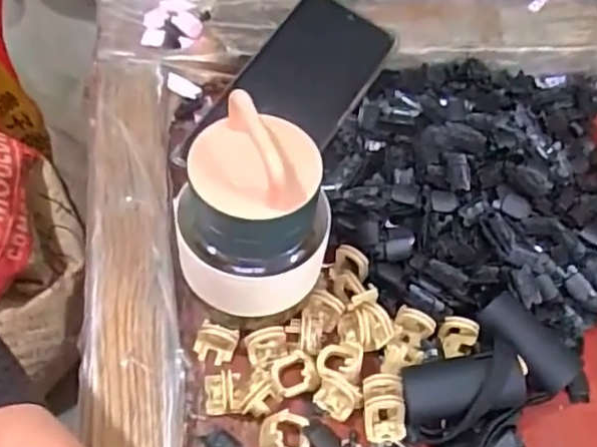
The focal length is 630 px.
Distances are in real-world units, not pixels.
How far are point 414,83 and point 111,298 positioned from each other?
9.70 inches

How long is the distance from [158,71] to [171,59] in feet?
0.059

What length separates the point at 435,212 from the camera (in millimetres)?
378

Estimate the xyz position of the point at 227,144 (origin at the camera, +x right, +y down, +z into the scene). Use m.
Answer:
(-0.032, -0.036, 0.296)

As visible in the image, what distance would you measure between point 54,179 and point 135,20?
0.472m

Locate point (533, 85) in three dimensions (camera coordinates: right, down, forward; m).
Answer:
(0.175, -0.103, 0.460)

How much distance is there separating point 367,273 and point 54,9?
1.607ft

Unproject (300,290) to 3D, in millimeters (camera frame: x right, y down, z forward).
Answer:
(1, 35, 327)

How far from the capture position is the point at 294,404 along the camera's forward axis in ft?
1.102

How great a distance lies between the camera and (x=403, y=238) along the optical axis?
37.2cm

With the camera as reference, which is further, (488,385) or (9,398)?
(488,385)

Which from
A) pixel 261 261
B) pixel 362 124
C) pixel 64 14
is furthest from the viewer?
pixel 64 14

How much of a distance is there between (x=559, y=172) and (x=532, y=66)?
0.104m

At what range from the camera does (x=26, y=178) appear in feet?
2.898

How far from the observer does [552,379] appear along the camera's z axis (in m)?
0.332

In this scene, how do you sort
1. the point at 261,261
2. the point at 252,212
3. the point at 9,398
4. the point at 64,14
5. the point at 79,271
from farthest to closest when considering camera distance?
the point at 79,271
the point at 64,14
the point at 261,261
the point at 252,212
the point at 9,398

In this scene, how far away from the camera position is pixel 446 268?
358mm

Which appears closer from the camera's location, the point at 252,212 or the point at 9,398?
the point at 9,398

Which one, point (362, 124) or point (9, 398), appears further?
point (362, 124)

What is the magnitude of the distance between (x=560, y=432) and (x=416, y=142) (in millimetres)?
197

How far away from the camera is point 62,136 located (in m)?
0.747

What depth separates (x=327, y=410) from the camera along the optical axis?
33.1 cm

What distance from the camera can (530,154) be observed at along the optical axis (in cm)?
40.7
